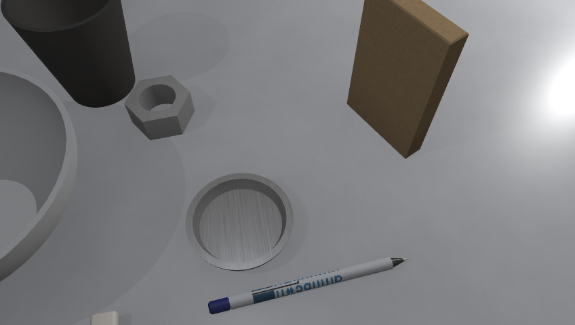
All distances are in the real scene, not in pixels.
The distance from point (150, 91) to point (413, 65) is 0.18 m.
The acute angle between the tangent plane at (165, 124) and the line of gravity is 0 degrees.
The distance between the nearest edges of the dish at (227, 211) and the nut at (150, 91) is 0.05 m.
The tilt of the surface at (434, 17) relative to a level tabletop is 0 degrees.
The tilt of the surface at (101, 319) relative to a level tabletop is 0 degrees.
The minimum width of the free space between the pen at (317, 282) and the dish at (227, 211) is 0.01 m.
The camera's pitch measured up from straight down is 34 degrees.
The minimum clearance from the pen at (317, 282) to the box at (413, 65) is 0.07 m.
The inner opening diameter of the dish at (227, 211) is 0.06 m.
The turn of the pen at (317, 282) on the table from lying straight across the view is 14 degrees.
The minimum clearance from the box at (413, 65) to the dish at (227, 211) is 0.08 m.
